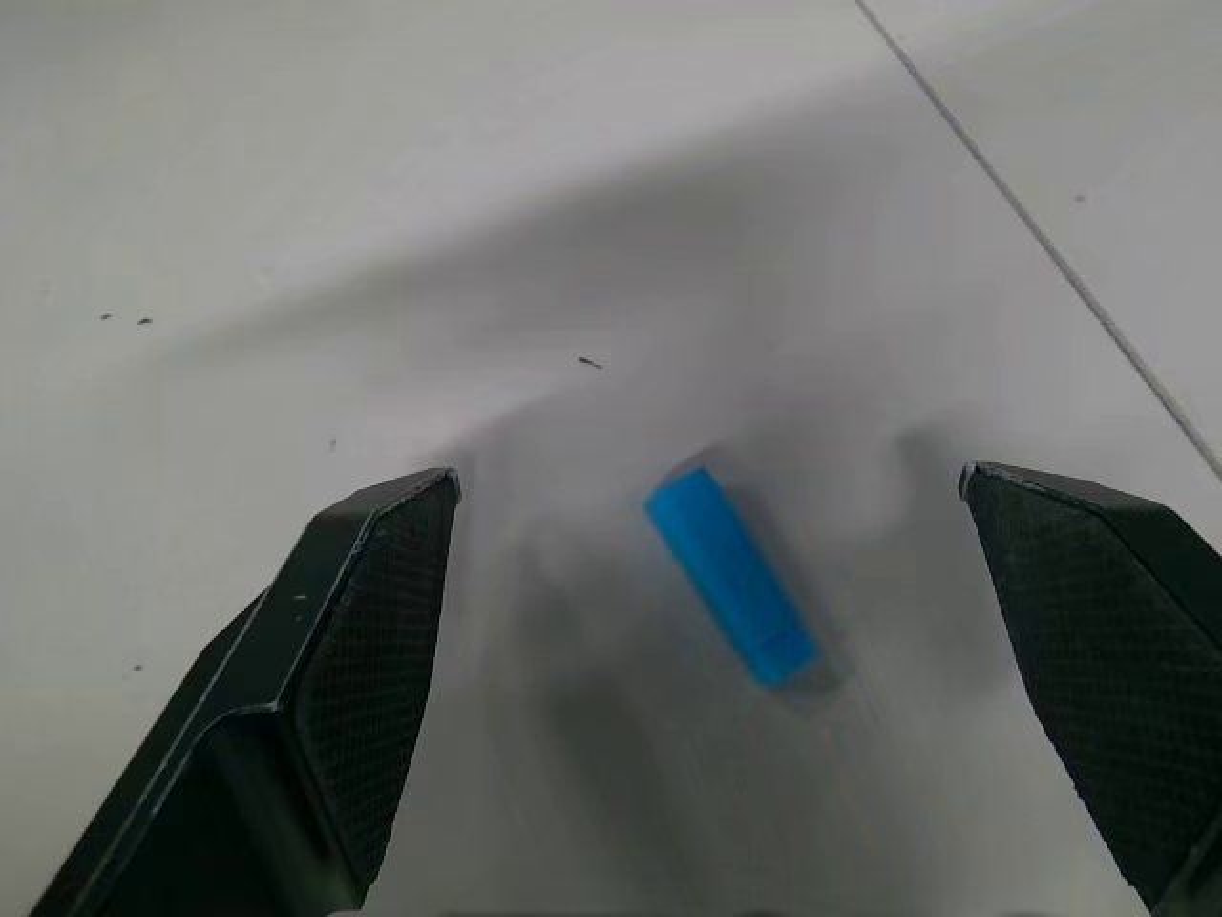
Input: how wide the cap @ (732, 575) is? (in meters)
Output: approx. 0.011 meters
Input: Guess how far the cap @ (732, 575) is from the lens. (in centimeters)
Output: approx. 11.1 centimeters
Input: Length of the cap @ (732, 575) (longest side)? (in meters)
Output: approx. 0.034 meters
